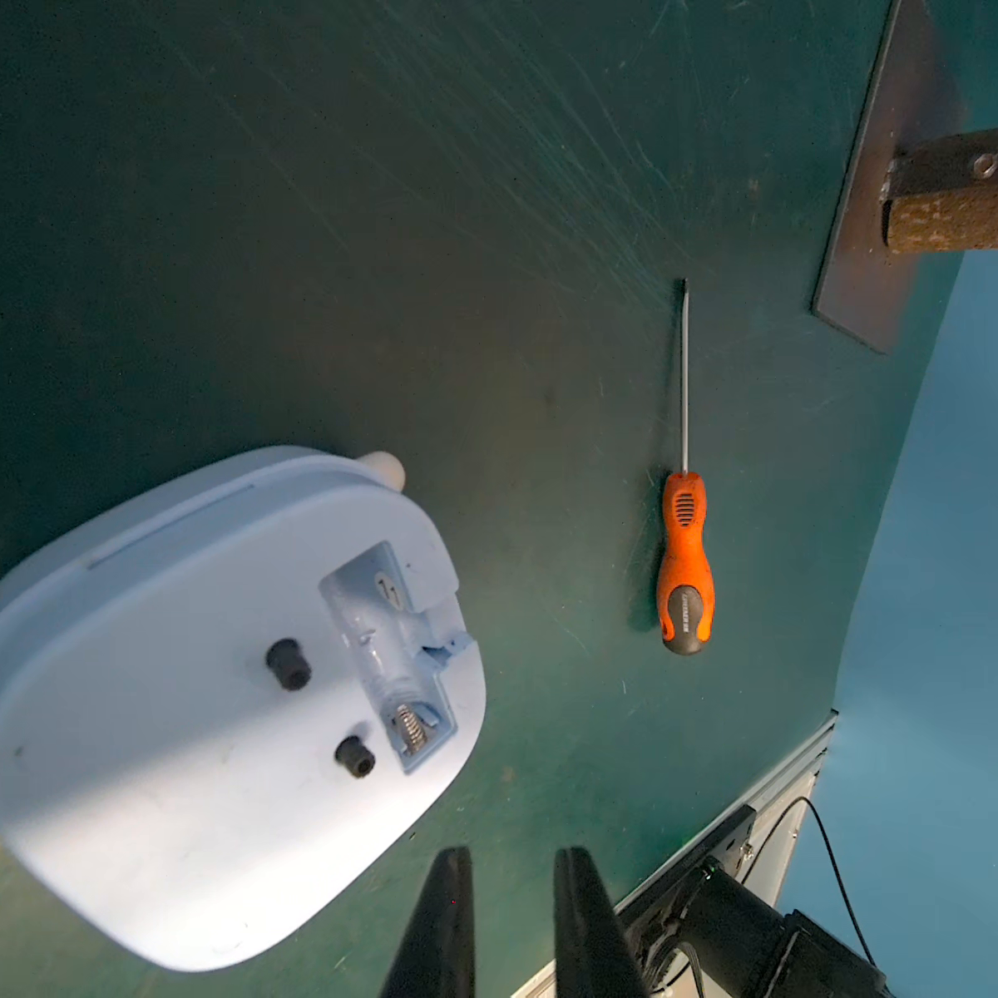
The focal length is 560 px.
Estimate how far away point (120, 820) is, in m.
0.096
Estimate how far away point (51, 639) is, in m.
0.085
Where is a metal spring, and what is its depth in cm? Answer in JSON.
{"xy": [405, 718], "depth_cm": 13.6}
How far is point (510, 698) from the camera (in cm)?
22.0
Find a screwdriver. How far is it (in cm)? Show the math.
Location: (682, 573)
Opposite edges: (685, 282), (685, 654)
Apparent size = 654 - 282 = 372 px
Real size ≈ 15.3 cm
Depth = focal length × real size / apparent size = 560 × 15.3 / 372 = 23.0 cm
